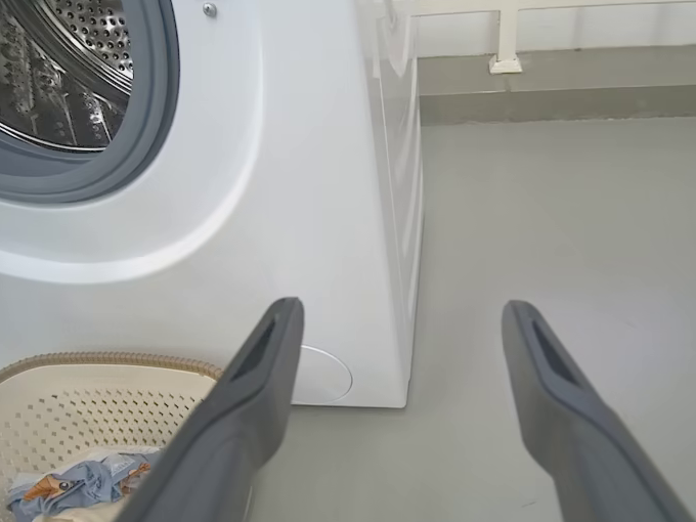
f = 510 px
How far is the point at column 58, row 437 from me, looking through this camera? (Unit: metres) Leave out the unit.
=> 0.569
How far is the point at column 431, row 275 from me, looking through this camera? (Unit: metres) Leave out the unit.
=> 0.710
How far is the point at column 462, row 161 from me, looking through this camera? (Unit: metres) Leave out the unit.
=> 0.930
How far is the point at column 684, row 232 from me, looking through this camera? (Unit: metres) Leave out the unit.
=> 0.697
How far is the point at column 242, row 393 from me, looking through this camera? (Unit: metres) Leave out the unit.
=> 0.076
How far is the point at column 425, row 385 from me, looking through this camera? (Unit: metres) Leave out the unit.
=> 0.581
